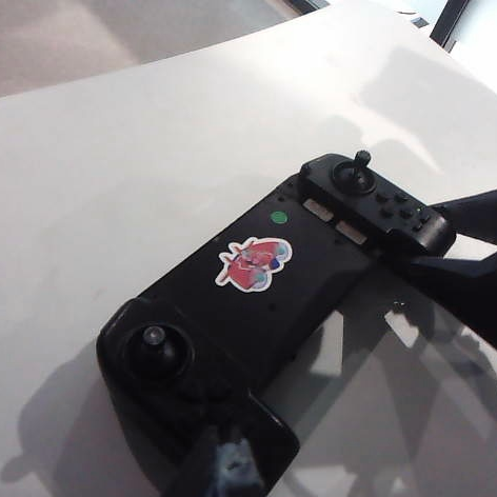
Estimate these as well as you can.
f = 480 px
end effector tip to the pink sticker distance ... 17.9 centimetres.
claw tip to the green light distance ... 20.8 centimetres.
